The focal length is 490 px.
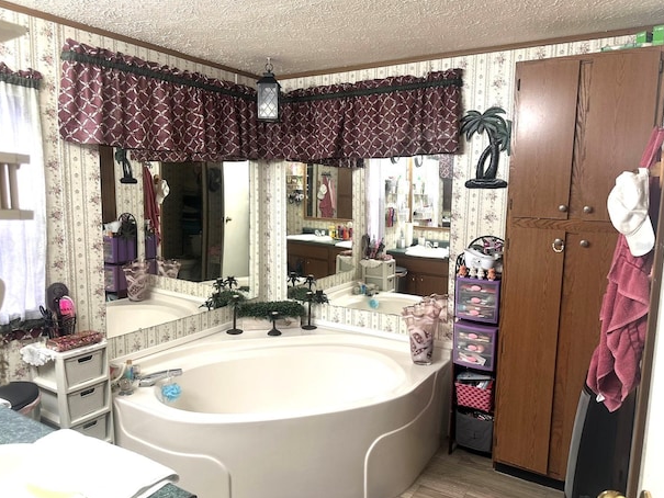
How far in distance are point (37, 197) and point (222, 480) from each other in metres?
1.56

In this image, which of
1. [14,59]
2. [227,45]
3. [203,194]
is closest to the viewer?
[14,59]

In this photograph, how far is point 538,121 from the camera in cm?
248

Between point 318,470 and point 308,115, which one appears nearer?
point 318,470

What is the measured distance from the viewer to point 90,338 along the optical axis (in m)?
2.36

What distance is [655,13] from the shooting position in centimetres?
230

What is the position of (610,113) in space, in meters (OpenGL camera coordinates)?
(1.30, 0.63, -2.32)

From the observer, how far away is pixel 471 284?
283cm

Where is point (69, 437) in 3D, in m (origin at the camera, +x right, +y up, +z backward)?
(-0.70, -0.50, -1.31)

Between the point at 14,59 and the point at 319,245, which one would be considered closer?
the point at 14,59

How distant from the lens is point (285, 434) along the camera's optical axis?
7.55ft

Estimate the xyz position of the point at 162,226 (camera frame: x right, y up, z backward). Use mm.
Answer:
(-1056, 141, -3070)

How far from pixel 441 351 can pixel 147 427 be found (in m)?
1.77

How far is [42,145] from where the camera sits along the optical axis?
2328mm

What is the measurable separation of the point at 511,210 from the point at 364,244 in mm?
1132

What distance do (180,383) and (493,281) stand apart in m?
1.87

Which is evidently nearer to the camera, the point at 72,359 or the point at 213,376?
the point at 72,359

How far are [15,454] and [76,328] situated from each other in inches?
57.0

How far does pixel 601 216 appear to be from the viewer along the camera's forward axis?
2.37 m

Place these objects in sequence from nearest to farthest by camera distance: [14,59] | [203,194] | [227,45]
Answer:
[14,59] < [227,45] < [203,194]

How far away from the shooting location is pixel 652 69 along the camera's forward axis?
7.26 ft

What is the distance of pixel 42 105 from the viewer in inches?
92.3

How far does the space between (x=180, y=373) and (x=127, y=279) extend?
24.7 inches
